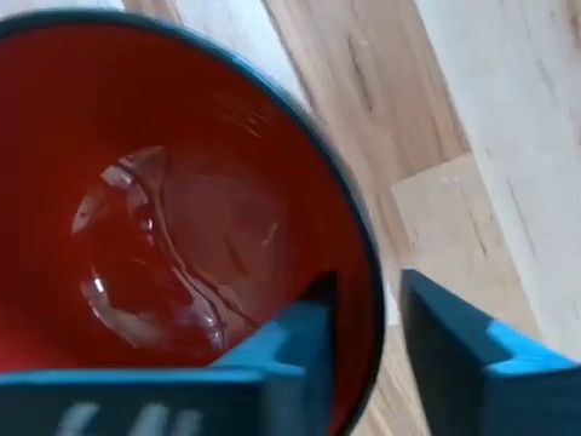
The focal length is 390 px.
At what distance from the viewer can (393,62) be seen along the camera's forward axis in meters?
0.129

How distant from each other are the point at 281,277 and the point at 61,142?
8.1cm

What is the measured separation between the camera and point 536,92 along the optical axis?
0.119 metres

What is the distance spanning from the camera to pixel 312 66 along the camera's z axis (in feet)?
0.445

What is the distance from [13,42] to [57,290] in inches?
3.11

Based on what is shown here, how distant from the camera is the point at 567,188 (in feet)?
0.403

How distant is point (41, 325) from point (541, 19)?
18.9 cm

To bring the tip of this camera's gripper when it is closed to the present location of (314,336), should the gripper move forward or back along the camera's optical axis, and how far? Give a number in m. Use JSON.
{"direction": "back", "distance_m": 0.039}

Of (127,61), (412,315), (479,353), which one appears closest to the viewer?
(479,353)

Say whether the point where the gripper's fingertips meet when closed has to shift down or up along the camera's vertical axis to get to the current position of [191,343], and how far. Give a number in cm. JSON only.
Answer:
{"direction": "down", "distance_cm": 2.5}

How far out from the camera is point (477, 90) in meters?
0.124

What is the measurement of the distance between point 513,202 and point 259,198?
0.087 metres

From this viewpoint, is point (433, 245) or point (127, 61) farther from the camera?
point (433, 245)

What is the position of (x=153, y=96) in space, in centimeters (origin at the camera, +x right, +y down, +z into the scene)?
(-4.1, -3.7, 12.4)

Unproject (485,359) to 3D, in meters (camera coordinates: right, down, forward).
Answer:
(0.030, 0.022, 0.058)

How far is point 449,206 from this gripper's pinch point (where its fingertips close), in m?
0.049

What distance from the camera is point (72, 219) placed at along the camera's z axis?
0.143 m

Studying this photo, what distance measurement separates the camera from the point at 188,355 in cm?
14.2

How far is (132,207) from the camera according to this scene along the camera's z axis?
143mm

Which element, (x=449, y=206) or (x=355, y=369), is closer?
(x=355, y=369)

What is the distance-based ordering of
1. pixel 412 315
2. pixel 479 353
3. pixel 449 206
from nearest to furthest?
pixel 479 353 → pixel 412 315 → pixel 449 206

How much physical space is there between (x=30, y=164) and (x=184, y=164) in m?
0.045

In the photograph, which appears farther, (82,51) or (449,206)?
(449,206)

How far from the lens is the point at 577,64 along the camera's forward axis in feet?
0.375

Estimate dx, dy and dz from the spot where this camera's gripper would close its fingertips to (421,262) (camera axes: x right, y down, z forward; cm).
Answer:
(2.5, -0.3, 3.4)

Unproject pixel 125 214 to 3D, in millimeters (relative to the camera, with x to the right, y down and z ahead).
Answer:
(-57, -1, 144)

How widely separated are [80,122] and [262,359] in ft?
0.335
